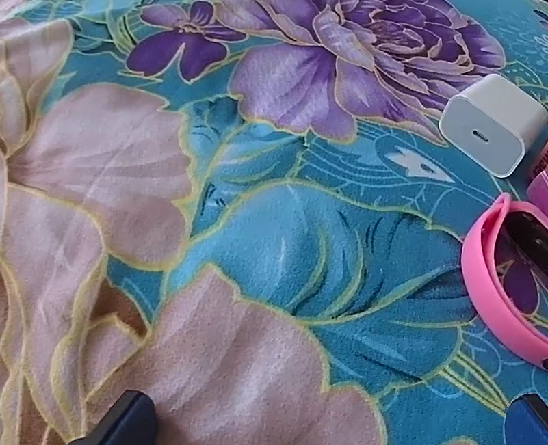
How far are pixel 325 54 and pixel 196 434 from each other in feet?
0.64

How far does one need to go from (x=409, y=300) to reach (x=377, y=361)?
0.96 inches

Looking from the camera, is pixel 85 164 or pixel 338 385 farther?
pixel 85 164

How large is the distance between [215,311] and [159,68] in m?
0.14

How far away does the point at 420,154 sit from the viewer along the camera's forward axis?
177 millimetres

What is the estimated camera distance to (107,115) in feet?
0.59

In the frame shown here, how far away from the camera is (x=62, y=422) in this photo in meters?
0.11

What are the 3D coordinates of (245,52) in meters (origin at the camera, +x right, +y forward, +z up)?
(-0.017, 0.210, 0.090)

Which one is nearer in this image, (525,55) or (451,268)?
(451,268)

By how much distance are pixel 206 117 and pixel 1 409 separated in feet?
0.46

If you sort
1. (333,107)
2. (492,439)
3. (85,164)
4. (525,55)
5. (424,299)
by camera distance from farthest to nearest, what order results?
(525,55) → (333,107) → (85,164) → (424,299) → (492,439)

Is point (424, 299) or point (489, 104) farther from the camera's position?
point (489, 104)

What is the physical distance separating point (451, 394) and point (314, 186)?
90 millimetres

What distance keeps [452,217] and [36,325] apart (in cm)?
15.9

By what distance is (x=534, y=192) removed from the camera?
0.16 m

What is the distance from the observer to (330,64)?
211 millimetres

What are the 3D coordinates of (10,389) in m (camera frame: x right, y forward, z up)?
(-0.089, 0.111, -0.051)

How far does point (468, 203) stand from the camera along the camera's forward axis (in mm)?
162

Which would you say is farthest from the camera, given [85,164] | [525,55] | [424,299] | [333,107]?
[525,55]

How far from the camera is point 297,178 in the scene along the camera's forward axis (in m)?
0.16

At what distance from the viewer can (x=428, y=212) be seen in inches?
6.15

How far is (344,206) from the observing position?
0.509 ft

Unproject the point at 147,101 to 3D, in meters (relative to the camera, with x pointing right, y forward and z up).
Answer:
(-0.060, 0.186, 0.057)
